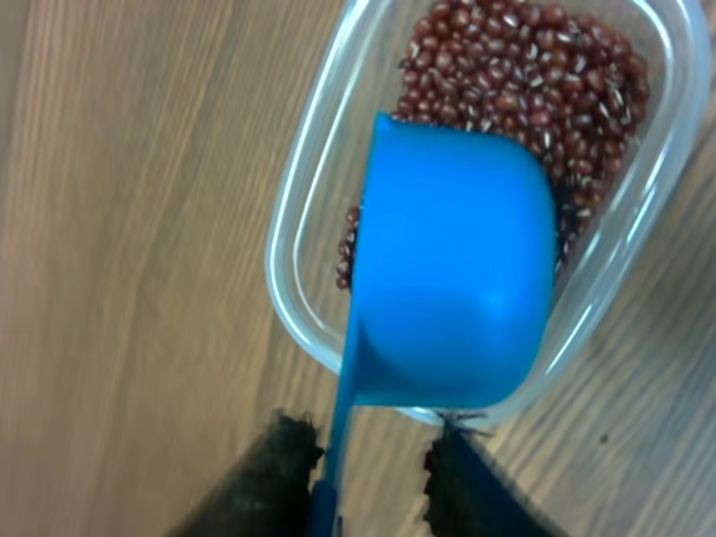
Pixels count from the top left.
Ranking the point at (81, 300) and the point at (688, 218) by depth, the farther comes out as the point at (81, 300).
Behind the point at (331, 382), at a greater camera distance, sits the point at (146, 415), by 63 mm.
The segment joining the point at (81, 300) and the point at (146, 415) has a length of 94 mm.
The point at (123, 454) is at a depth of 348 mm.
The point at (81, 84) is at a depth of 324 mm.
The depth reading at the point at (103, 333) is 342 mm.
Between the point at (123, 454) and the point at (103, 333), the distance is 87 mm.
